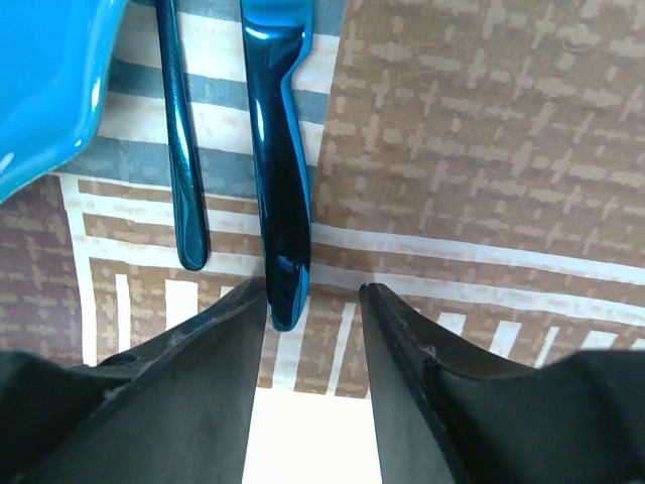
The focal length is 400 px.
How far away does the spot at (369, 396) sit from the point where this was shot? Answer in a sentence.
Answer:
The spot at (369, 396) is at a depth of 0.181 m.
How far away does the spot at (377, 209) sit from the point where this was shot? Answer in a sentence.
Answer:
The spot at (377, 209) is at a depth of 0.138 m.
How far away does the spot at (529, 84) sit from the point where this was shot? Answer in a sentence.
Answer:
The spot at (529, 84) is at a depth of 0.116 m.
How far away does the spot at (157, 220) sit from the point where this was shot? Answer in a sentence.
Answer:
The spot at (157, 220) is at a depth of 0.137 m.
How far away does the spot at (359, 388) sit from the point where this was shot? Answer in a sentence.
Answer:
The spot at (359, 388) is at a depth of 0.178 m.
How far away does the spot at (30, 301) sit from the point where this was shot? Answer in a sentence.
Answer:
The spot at (30, 301) is at a depth of 0.151 m.
